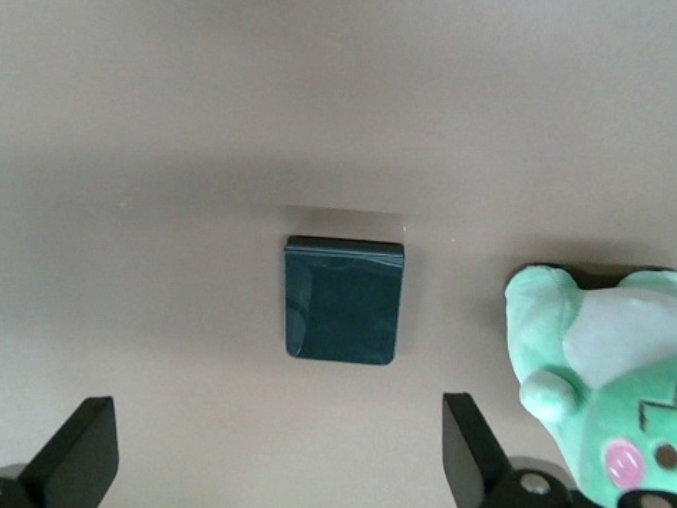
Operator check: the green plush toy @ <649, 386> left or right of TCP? right
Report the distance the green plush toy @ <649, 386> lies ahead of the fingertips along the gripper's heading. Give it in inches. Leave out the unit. 1.5
